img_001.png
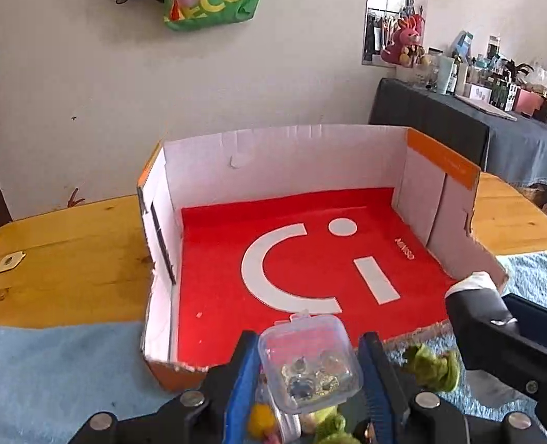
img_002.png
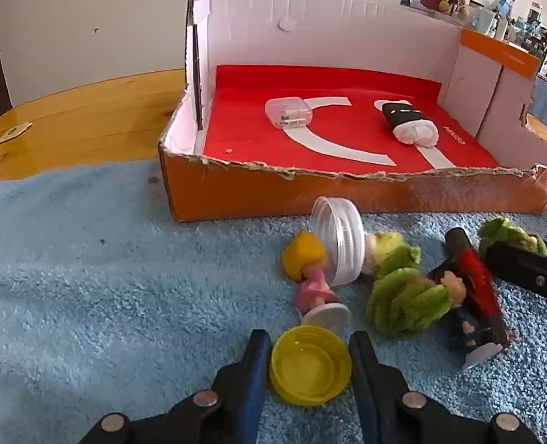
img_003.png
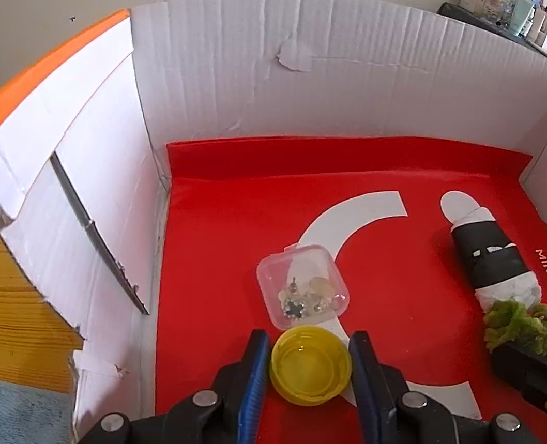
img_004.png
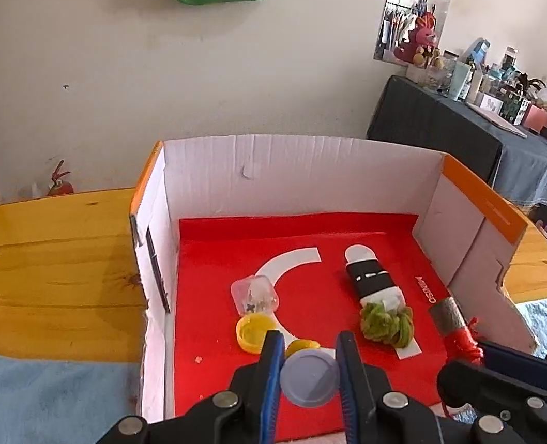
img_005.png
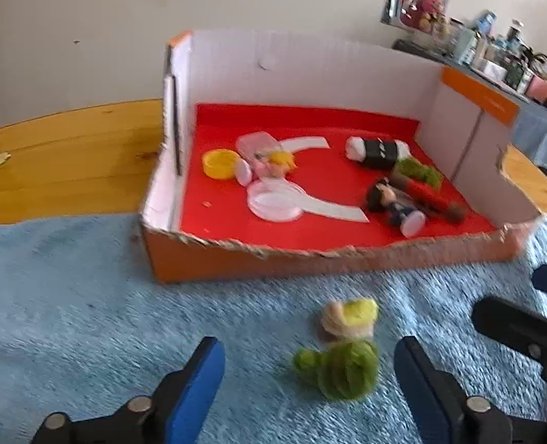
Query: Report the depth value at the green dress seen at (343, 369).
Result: 0.127 m
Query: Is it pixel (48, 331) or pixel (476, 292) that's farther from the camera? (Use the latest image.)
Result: Pixel (476, 292)
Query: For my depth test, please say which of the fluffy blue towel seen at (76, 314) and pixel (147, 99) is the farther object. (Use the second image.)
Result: Pixel (147, 99)
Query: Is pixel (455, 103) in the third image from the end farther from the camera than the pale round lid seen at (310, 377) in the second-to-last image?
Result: Yes
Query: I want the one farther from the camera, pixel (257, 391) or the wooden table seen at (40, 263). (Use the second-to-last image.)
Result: The wooden table seen at (40, 263)
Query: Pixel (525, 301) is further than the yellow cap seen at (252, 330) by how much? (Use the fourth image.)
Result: 0.053 m
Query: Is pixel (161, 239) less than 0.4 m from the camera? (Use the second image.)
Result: Yes
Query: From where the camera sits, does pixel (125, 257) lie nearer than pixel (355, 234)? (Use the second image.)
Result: No
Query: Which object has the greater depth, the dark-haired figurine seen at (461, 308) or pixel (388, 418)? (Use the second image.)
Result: The dark-haired figurine seen at (461, 308)
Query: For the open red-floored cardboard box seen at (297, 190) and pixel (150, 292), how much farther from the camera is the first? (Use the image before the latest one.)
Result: 0.098 m
